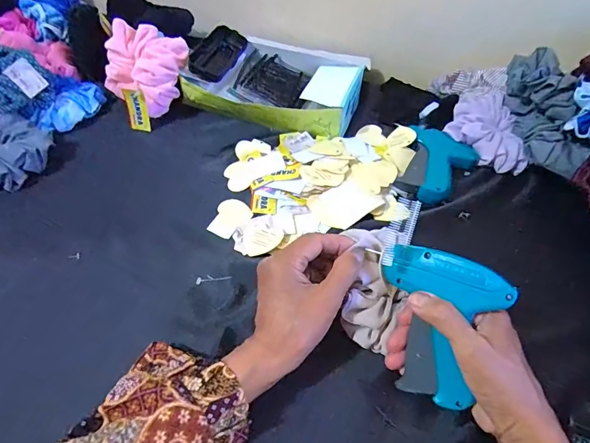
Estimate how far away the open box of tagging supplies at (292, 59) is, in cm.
57.5
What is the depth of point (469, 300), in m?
0.316
